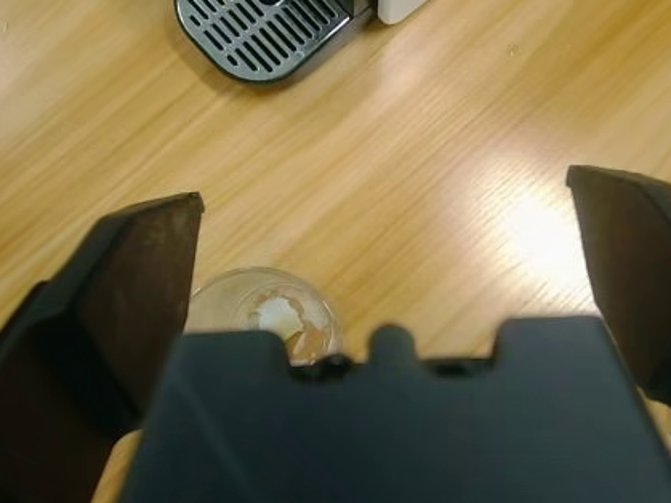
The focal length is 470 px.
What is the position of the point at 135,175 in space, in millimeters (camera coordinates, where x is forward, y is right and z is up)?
(289, -117, 45)

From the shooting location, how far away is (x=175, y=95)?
29.0cm

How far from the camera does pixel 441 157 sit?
0.926ft

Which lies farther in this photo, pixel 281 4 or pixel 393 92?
pixel 393 92

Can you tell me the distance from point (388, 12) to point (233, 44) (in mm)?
89

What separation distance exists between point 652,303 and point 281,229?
0.222 metres

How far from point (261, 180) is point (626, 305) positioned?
22.6 cm

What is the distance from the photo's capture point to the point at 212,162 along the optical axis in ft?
0.943

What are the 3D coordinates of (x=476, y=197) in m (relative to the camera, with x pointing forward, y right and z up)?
(0.280, 0.085, 0.032)

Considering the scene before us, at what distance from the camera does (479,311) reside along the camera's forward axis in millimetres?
277

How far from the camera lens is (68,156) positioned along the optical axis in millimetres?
291

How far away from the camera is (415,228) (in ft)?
0.922

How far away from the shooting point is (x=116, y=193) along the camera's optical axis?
288 mm

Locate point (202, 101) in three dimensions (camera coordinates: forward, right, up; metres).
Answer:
(0.289, -0.079, 0.090)

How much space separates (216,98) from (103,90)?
6.7cm

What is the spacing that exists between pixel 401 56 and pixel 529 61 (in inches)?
3.17

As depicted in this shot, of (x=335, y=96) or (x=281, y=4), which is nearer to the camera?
(x=281, y=4)

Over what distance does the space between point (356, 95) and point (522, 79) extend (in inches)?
4.12

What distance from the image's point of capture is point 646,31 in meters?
0.281

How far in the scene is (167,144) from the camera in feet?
0.948
